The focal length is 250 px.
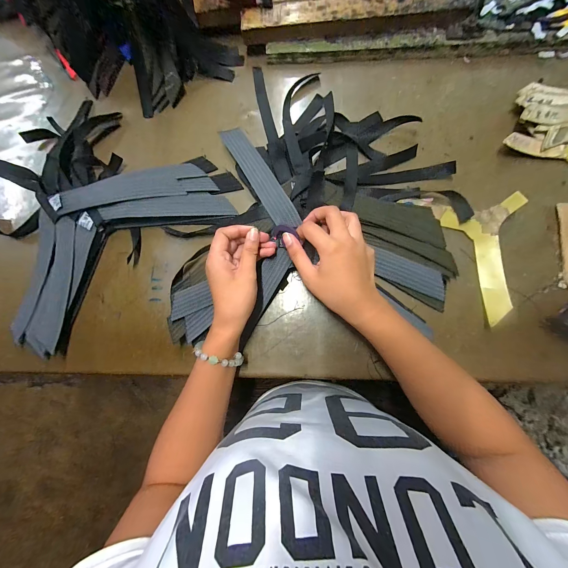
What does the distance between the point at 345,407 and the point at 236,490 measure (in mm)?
161

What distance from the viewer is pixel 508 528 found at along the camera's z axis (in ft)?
0.554

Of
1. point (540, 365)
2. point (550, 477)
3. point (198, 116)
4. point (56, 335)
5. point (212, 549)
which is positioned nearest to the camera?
point (212, 549)

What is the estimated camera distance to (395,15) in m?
0.344

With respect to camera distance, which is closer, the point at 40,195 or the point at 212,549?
the point at 212,549

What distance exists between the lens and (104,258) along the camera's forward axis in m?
0.374

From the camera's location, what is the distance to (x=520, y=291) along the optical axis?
317 millimetres

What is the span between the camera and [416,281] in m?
0.325

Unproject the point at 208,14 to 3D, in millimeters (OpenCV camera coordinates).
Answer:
(-114, -409, 377)

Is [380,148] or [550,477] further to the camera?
[380,148]

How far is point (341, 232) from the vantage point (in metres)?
0.274

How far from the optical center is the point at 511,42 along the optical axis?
13.77 inches

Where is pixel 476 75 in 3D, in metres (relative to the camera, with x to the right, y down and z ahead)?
(0.279, -0.302, 0.361)

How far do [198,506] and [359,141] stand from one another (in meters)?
0.443

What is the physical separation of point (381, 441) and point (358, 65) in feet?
1.651

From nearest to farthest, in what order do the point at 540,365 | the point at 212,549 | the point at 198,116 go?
1. the point at 212,549
2. the point at 540,365
3. the point at 198,116

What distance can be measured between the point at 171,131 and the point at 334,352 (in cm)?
42.0

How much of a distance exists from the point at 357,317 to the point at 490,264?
0.657ft

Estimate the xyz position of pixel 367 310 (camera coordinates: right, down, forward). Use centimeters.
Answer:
(8.9, 2.8, 26.5)

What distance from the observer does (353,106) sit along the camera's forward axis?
36.9cm

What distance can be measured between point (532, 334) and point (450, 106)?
1.065ft

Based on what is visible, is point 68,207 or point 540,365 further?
point 68,207

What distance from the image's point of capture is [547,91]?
1.133ft
